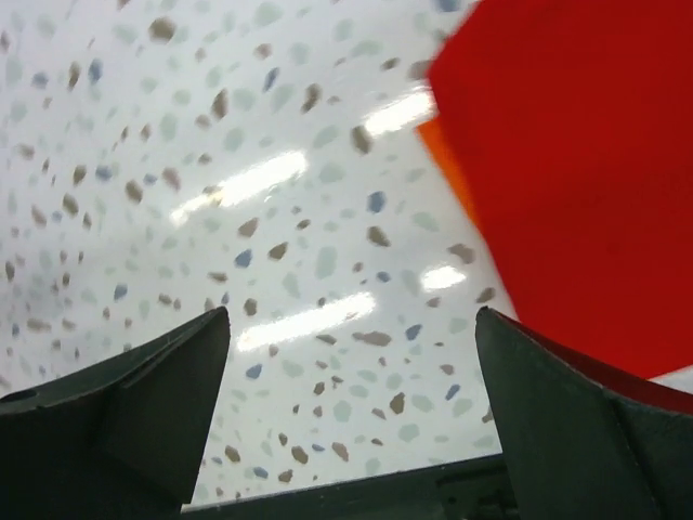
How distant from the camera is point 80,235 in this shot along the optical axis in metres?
0.39

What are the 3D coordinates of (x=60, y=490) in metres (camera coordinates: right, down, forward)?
(-0.046, 0.035, 0.066)

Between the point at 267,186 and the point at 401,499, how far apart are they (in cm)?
29.0

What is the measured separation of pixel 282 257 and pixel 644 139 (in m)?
0.25

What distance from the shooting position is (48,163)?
374 mm

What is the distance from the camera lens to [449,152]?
0.27 meters

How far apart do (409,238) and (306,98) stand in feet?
0.41

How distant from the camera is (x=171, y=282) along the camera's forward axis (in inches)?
14.73

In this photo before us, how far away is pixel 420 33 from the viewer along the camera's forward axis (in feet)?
0.91

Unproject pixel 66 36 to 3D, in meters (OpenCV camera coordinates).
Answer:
(-0.232, -0.185, 0.338)

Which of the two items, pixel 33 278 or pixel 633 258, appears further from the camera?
pixel 33 278

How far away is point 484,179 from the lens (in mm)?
261

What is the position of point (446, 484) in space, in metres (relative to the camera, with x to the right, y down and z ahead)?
(0.076, 0.181, 0.351)

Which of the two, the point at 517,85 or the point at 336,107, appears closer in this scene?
the point at 517,85

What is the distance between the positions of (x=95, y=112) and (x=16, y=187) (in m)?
0.12

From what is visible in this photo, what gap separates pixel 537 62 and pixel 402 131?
0.10 m

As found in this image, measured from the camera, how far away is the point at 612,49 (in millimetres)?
220

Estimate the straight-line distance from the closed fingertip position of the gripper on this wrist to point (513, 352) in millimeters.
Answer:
57

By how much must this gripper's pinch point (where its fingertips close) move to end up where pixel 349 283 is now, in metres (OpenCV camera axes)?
(-0.003, -0.005, 0.185)

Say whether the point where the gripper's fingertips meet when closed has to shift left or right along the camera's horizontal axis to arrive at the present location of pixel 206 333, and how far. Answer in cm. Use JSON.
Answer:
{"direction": "left", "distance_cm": 4.2}

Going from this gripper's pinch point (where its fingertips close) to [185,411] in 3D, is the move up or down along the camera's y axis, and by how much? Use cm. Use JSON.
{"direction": "down", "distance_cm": 2.0}

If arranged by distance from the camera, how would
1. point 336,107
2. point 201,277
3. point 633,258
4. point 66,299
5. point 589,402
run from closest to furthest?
point 589,402
point 633,258
point 336,107
point 201,277
point 66,299

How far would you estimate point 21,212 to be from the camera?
0.40 meters

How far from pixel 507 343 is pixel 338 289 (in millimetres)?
225

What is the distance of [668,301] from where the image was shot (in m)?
0.25

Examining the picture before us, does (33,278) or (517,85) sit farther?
(33,278)

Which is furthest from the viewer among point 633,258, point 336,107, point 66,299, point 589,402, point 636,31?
point 66,299
